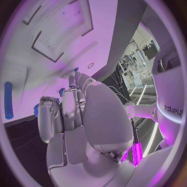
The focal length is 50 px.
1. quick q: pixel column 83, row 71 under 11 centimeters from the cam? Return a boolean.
False
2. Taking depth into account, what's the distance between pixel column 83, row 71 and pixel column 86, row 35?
10.5 centimeters
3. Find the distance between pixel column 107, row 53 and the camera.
16.5 centimeters
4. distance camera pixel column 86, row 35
7.1 centimeters
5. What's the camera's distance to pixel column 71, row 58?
9.7 centimeters
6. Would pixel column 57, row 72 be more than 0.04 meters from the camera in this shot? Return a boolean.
True
